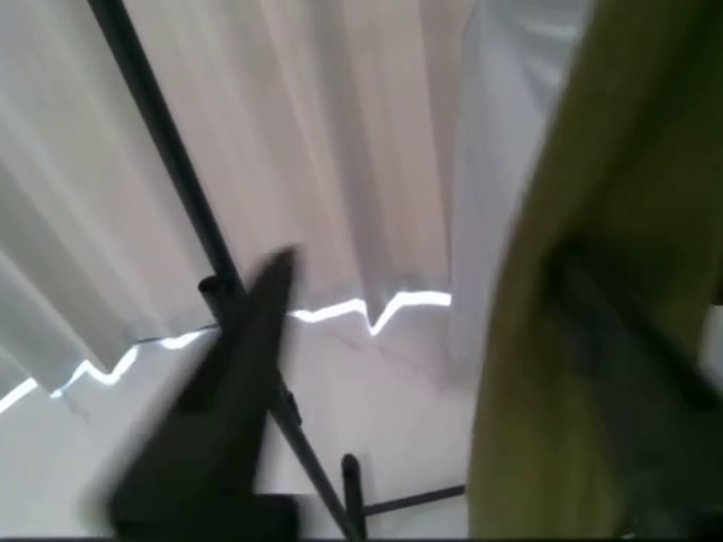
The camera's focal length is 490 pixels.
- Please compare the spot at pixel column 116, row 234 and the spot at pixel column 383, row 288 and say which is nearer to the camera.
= spot at pixel column 116, row 234
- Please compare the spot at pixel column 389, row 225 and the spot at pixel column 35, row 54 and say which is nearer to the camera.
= spot at pixel column 35, row 54
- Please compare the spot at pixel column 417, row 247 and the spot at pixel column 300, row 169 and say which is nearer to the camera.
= spot at pixel column 300, row 169
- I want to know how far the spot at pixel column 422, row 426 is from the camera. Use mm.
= 1120
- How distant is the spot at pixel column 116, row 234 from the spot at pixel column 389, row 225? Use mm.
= 646
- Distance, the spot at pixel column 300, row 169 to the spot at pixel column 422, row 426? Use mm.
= 659
